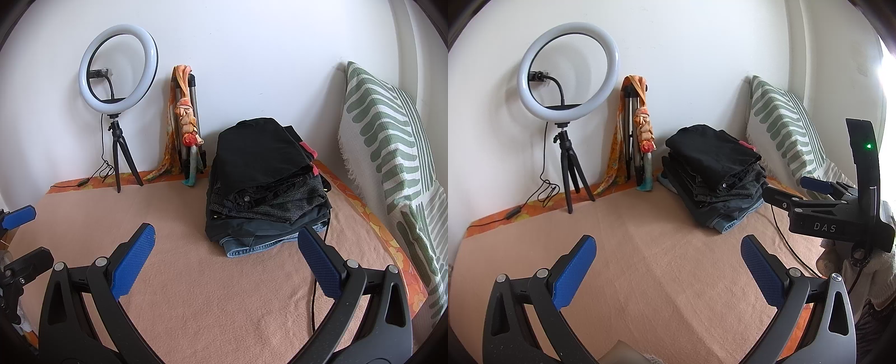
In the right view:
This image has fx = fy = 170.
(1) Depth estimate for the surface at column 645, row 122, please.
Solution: approx. 41.3 cm
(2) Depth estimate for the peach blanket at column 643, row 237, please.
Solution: approx. 34.7 cm
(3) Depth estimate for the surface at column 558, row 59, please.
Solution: approx. 28.5 cm
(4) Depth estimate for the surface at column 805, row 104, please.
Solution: approx. 71.1 cm
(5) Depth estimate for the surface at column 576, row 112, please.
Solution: approx. 31.3 cm
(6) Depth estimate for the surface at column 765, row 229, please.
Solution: approx. 38.5 cm
